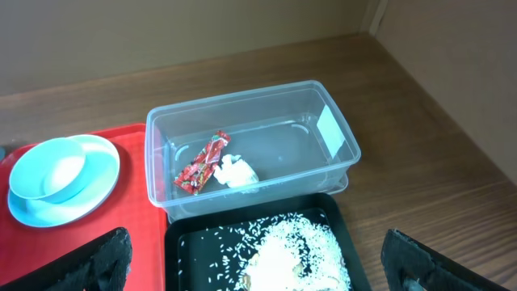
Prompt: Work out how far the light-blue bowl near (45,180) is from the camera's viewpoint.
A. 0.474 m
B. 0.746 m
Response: A

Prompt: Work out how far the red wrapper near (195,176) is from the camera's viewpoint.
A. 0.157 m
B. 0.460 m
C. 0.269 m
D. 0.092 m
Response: B

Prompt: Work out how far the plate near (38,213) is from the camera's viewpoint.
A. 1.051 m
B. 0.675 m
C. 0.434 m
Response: C

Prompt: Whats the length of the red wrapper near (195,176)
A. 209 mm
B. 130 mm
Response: B

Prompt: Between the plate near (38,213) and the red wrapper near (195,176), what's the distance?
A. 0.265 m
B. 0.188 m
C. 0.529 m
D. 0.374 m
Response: A

